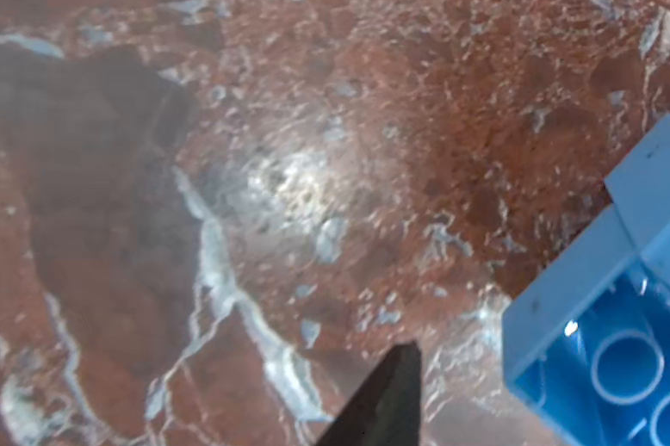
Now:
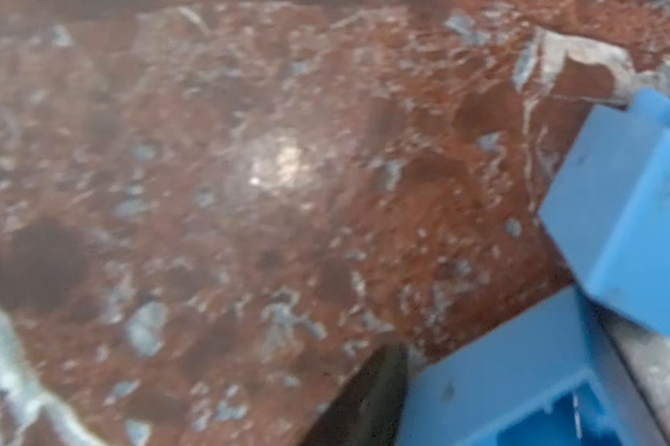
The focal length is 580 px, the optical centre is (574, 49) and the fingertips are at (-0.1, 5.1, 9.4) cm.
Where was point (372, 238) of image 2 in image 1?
[517, 172]
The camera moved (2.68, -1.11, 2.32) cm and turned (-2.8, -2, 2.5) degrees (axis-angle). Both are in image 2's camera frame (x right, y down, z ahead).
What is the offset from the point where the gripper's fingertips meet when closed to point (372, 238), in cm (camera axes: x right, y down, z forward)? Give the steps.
Match in image 1: (517, 172)
Lens distortion: small
Without the rotation = (517, 172) rotated by (2.8, 2, -2.5) degrees = (543, 144)
Disparity in x = 543 - 372 = 171 px
Pixels from centre = 543 - 574 = -31 px
Depth = (focal length × move right - pixels from centre × move ahead) / disparity = (580 × 2.68 - (-31) × 2.32) / 171 = (1554.4 - (-71.92)) / 171 = 1626.32 / 171 = 9.5 cm
Right of the camera ≈ -3.3 cm
Down from the camera ≈ 2.9 cm
Offset = (right, down, depth) - fingertips = (-3.3, 2.9, 9.5) - (-0.1, 5.1, 9.4) = (-3.2, -2.2, 0.1) cm
Between the fingers? no
